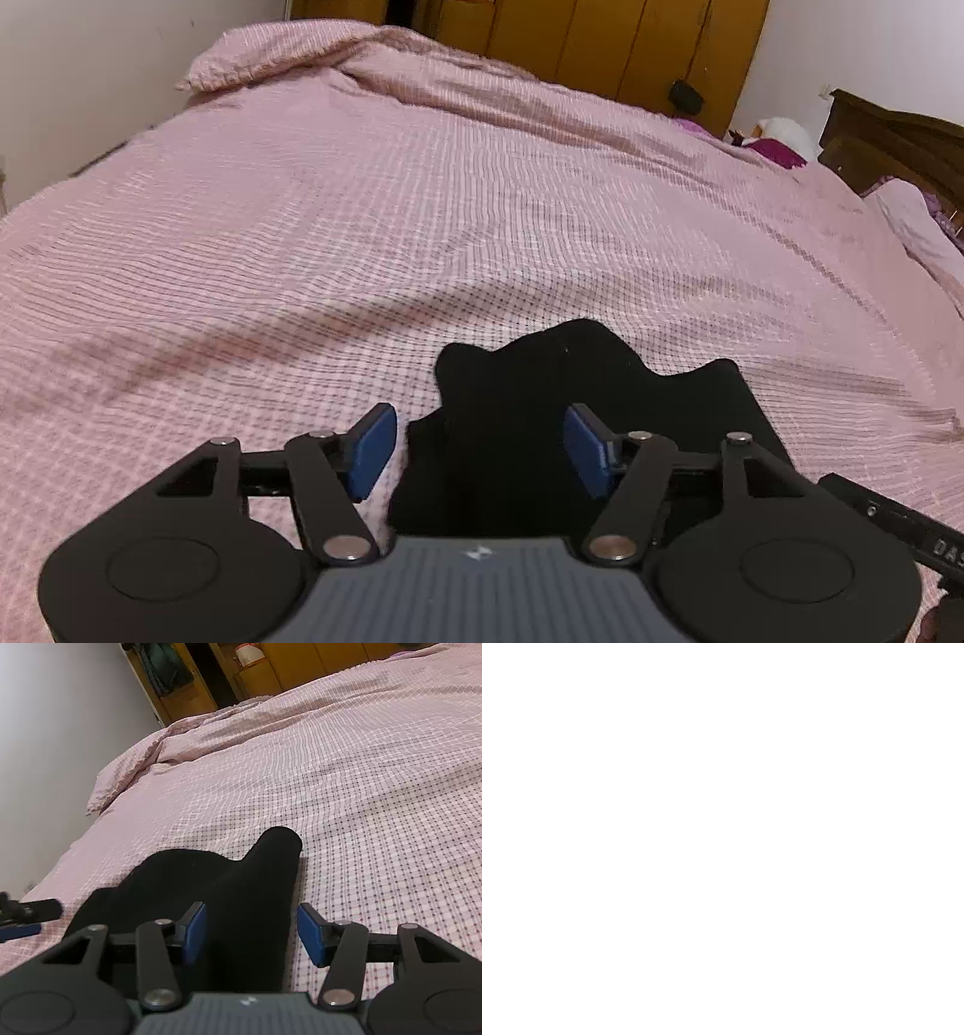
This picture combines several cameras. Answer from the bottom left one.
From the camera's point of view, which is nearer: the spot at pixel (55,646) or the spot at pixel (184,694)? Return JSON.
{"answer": "spot at pixel (55,646)"}

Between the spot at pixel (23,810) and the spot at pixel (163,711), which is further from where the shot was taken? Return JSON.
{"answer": "spot at pixel (163,711)"}

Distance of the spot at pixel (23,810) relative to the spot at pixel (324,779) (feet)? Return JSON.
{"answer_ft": 6.2}

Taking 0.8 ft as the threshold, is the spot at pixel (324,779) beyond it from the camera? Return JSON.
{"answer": true}

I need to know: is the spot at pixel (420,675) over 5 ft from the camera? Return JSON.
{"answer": false}

